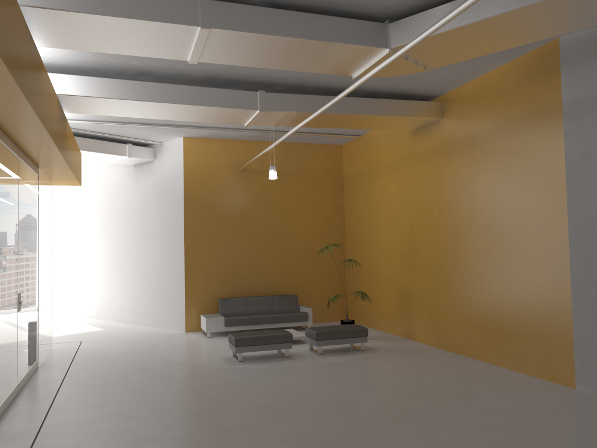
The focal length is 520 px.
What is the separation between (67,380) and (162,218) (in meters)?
5.52

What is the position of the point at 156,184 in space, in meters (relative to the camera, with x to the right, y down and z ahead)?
(-3.49, -0.97, 12.70)

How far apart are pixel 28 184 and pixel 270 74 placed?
4005 millimetres

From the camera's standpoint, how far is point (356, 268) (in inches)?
495

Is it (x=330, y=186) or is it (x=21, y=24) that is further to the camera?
(x=330, y=186)

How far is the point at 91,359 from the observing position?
8.98 metres

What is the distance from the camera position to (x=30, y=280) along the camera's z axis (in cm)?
785

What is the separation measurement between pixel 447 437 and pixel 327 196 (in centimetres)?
864

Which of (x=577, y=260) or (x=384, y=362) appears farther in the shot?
(x=384, y=362)

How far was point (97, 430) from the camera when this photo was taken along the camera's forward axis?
211 inches

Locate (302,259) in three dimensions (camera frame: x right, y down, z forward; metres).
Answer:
(0.11, 0.89, 12.80)

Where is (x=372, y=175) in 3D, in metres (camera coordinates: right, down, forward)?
(1.68, -1.09, 11.75)

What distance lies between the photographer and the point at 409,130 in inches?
402

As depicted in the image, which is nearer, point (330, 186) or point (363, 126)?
point (363, 126)

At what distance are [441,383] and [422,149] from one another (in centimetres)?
458

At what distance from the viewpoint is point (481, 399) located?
20.1 ft

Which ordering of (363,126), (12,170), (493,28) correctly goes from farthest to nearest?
(363,126) > (12,170) > (493,28)

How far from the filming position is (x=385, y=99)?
8815 millimetres

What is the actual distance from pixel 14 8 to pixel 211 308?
339 inches

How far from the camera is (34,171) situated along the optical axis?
8268mm

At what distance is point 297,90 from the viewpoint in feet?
28.6

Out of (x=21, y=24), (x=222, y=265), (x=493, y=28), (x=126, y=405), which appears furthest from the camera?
(x=222, y=265)

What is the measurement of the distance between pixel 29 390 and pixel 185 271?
5.11m
